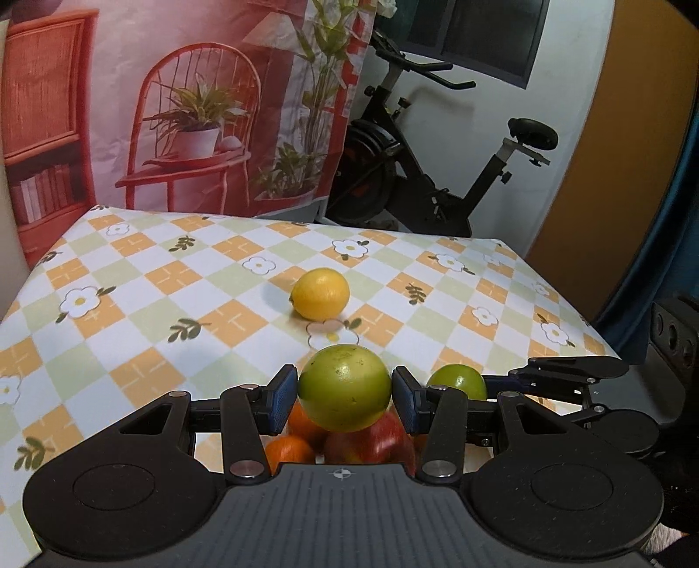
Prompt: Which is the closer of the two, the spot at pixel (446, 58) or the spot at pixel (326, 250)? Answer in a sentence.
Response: The nearer to the camera, of the spot at pixel (446, 58) and the spot at pixel (326, 250), is the spot at pixel (326, 250).

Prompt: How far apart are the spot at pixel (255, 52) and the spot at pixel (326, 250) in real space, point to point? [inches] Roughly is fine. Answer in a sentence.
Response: The actual distance between the spot at pixel (255, 52) and the spot at pixel (326, 250) is close to 28 inches.

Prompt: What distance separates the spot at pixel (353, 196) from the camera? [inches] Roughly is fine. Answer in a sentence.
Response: The spot at pixel (353, 196) lies at roughly 58 inches from the camera.

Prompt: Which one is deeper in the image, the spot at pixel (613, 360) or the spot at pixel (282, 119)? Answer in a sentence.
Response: Comparing the spot at pixel (282, 119) with the spot at pixel (613, 360), the object at greater depth is the spot at pixel (282, 119).

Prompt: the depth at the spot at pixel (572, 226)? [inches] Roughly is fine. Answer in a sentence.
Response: Measured from the camera, the spot at pixel (572, 226) is 30 inches away.

